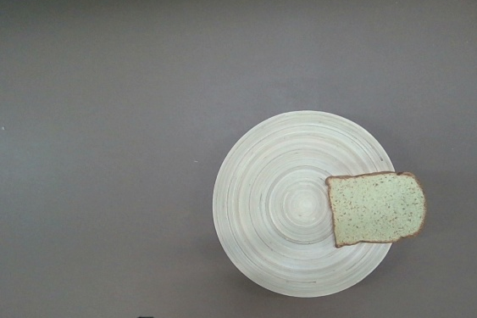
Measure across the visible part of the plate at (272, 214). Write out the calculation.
Actual size: about 29.5 cm
Edge pixels: (298, 296), (306, 111)
Apparent size = sqrt((306 - 298)^2 + (296 - 111)^2) = 185 px
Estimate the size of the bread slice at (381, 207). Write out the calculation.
Actual size: about 13.6 cm
Edge pixels: (332, 212), (425, 203)
Apparent size = sqrt((425 - 332)^2 + (212 - 203)^2) = 93 px
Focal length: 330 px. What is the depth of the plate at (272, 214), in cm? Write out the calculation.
Depth = focal length * actual size / apparent size = 330 * 29.5 / 185 = 52.6 cm
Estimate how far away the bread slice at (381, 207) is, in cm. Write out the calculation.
Depth = focal length * actual size / apparent size = 330 * 13.6 / 93 = 48.3 cm
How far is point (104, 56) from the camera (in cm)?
53.3
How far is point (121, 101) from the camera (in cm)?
54.1
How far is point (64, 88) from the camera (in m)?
0.541
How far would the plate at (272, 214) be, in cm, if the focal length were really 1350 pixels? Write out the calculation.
Depth = focal length * actual size / apparent size = 1350 * 29.5 / 185 = 215.3 cm
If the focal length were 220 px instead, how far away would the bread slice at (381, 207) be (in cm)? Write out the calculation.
Depth = focal length * actual size / apparent size = 220 * 13.6 / 93 = 32.2 cm
